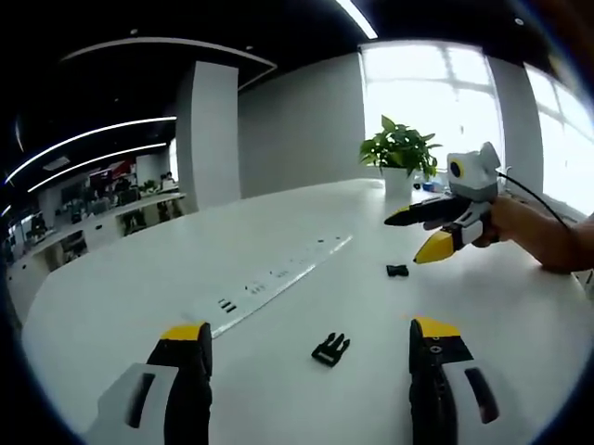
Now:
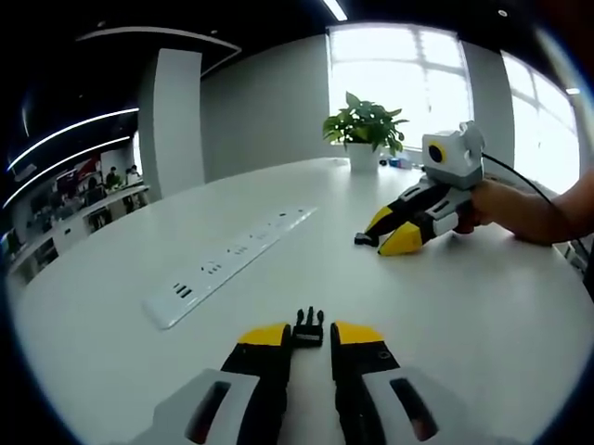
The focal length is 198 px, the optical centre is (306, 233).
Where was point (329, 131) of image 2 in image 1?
[366, 154]
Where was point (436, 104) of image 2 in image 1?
[468, 124]
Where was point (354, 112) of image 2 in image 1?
[389, 136]
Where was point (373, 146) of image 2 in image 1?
[408, 171]
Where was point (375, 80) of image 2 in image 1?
[408, 100]
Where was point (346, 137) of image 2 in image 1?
[382, 161]
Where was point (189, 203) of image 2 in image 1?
[229, 219]
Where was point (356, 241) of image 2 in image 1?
[390, 273]
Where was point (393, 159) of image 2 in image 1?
[427, 184]
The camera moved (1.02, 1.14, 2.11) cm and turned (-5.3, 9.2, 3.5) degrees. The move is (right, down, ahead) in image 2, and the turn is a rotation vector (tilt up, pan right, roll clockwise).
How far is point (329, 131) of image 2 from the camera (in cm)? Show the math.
Same point in image 1: (366, 154)
Lens distortion: too large to triangulate
Estimated depth: about 81.8 cm
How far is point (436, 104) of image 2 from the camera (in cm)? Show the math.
Same point in image 1: (468, 124)
Lens distortion: too large to triangulate
Estimated depth: about 149.0 cm
